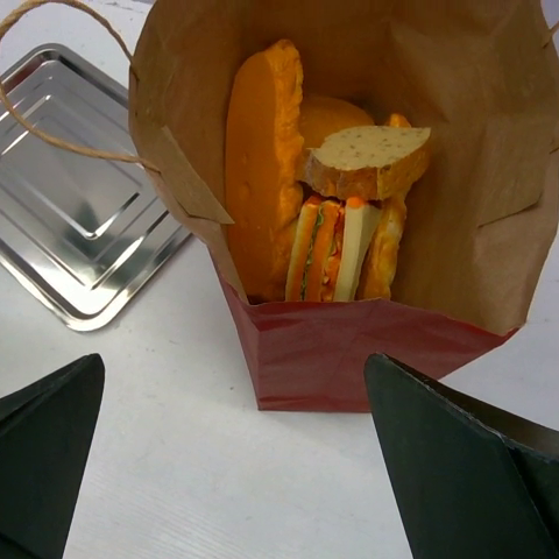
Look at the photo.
[request] The bread slice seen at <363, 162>: move left or right to align with the gripper?
[reply] left
[request] If the gripper stays put, must the metal tray seen at <79, 226> move to the right to align with it? Reply YES or NO.
[reply] YES
[request] To get the bread slice over to the brown bag seen at <469, 69>, would it have to go right or left in the image?
[reply] right
[request] To bring the metal tray seen at <79, 226> over to the brown bag seen at <469, 69>, does the robot need to move it down or up in the image?
[reply] up
[request] For the metal tray seen at <79, 226> to reach the bread slice, which depth direction relative to the camera is needed: farther or closer?
[reply] closer
[request] Depth check: is the metal tray seen at <79, 226> closer to or farther from the camera than the brown bag seen at <469, 69> is? Answer closer or farther.
[reply] farther
